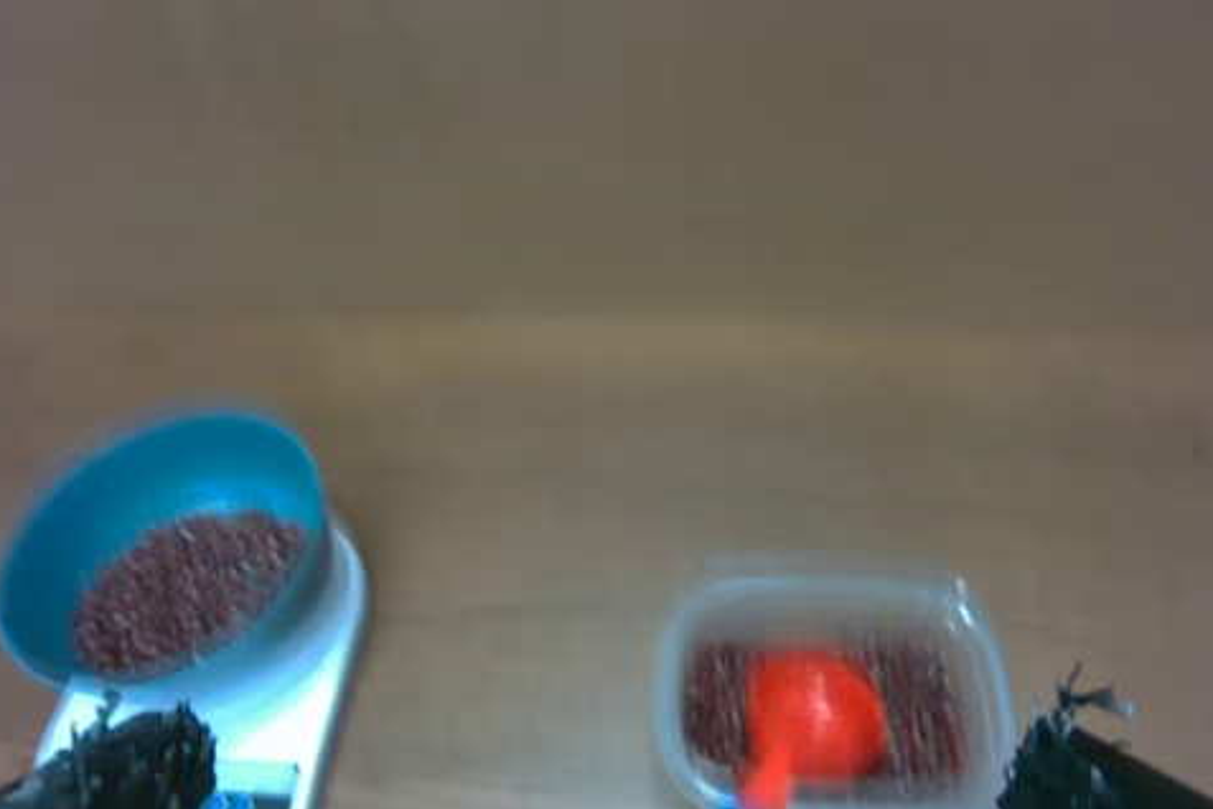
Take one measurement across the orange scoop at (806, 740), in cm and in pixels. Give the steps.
Real span ≈ 6.7 cm
Endpoints: (748, 735), (883, 747)
Apparent span = √((883 - 748)² + (747 - 735)²) = 136 px
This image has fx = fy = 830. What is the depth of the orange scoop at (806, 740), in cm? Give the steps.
Distance from the camera = focal length · real span / apparent span = 830 · 6.7 / 136 = 40.9 cm
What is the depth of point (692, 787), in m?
0.360
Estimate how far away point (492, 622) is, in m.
0.499
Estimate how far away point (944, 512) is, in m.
0.524
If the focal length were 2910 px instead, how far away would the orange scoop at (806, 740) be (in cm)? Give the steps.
Distance from the camera = focal length · real span / apparent span = 2910 · 6.7 / 136 = 143.4 cm
